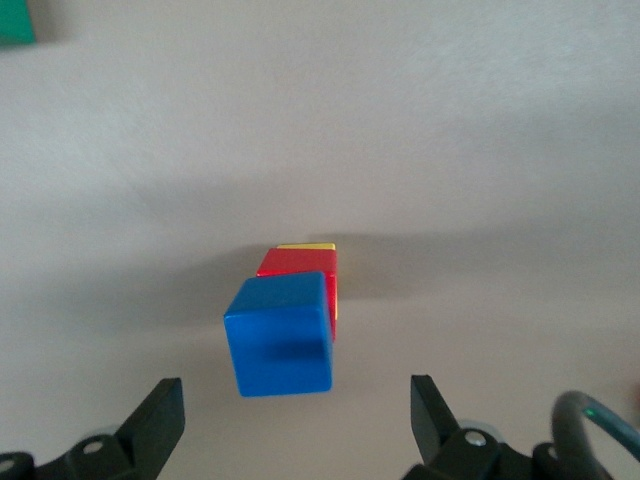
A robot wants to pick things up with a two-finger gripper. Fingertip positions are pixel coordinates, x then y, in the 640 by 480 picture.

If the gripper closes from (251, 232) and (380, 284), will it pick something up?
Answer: No

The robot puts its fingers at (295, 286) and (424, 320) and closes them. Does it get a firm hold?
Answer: No

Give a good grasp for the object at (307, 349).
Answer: [[230, 272], [350, 355]]

